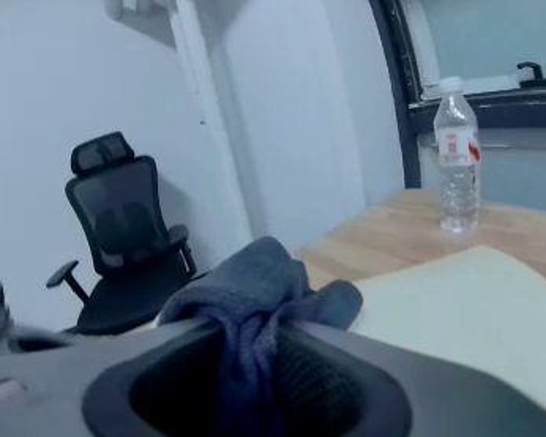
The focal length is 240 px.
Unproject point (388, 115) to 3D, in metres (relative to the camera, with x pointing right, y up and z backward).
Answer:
(0.404, 0.346, -0.744)

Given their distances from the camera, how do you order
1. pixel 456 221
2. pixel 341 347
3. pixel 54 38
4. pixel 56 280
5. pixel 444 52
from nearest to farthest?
1. pixel 341 347
2. pixel 456 221
3. pixel 444 52
4. pixel 56 280
5. pixel 54 38

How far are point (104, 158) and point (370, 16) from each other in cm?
136.6

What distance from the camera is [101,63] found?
1091 millimetres

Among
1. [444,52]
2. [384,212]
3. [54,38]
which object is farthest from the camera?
[54,38]

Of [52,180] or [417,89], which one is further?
[52,180]

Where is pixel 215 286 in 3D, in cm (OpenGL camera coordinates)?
(-2.5, -3.1, -10.3)

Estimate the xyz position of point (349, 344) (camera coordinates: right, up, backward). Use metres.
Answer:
(0.028, -0.045, -0.079)

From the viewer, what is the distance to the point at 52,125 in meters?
1.016

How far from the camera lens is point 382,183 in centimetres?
77.2

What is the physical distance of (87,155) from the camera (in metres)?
1.027

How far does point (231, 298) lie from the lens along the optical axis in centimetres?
10.1

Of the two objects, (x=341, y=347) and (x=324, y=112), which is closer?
(x=341, y=347)

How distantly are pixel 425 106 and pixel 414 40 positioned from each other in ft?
0.806

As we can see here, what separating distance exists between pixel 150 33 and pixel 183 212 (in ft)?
4.082

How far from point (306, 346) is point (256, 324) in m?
0.027

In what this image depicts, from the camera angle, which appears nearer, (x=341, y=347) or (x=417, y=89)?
(x=341, y=347)

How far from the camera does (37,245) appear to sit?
1.071m

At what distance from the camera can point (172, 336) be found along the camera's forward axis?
0.263ft

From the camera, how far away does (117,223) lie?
1112mm

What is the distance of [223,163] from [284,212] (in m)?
0.409

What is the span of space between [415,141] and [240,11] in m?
0.951

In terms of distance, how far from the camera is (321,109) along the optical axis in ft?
2.472
